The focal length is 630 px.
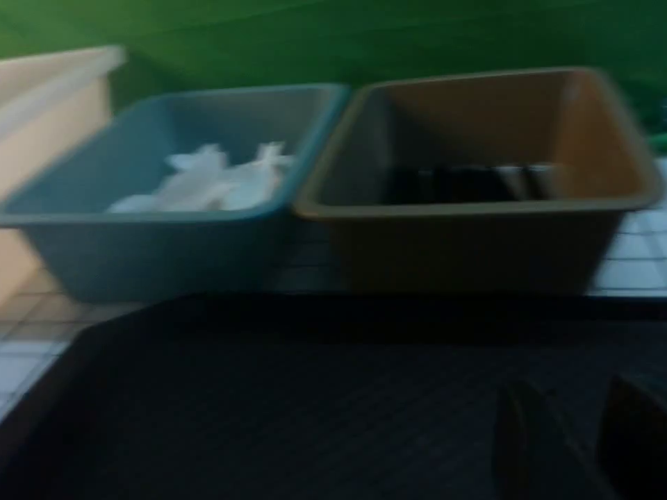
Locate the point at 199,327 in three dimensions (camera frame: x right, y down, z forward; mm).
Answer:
(-98, 56, 458)

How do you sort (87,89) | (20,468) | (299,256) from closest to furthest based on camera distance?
(20,468)
(299,256)
(87,89)

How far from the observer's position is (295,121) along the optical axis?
66.7 centimetres

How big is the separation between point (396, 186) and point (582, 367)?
307mm

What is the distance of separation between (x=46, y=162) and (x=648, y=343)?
49.9cm

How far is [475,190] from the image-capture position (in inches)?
23.60

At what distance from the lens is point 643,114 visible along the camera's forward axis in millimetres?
624

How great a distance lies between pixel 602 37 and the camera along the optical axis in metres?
0.60

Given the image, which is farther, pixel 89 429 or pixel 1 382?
pixel 1 382

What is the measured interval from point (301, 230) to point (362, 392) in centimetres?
22.9

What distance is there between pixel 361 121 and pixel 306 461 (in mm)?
347

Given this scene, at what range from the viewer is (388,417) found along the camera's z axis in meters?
0.35

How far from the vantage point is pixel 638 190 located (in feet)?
1.26

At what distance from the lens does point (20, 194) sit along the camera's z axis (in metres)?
0.49

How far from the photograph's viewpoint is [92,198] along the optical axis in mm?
563

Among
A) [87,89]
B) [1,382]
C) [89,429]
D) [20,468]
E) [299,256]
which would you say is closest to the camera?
[20,468]

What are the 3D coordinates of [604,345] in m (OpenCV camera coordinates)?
(0.166, 0.058, 0.383)

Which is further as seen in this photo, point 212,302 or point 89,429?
point 212,302

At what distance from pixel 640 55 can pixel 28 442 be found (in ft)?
1.95

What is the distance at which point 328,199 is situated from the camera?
0.45 metres

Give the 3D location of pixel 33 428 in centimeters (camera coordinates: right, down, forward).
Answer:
(-16.5, 9.8, 34.9)

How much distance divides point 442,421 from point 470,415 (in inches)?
0.62

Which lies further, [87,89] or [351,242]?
[87,89]
